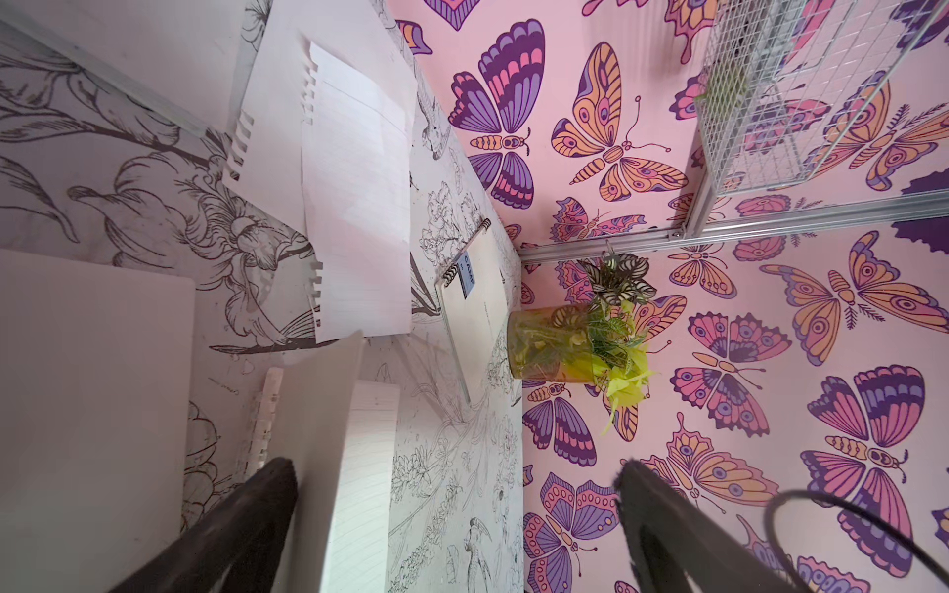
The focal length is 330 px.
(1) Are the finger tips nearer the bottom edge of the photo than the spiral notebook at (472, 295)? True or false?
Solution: True
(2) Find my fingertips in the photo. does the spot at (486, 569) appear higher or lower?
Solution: Lower
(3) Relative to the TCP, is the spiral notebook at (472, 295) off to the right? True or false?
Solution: True
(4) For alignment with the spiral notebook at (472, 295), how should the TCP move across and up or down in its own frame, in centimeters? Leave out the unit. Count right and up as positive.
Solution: [2.1, -15.0]
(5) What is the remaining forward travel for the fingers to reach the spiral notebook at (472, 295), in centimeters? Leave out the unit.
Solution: 39.4
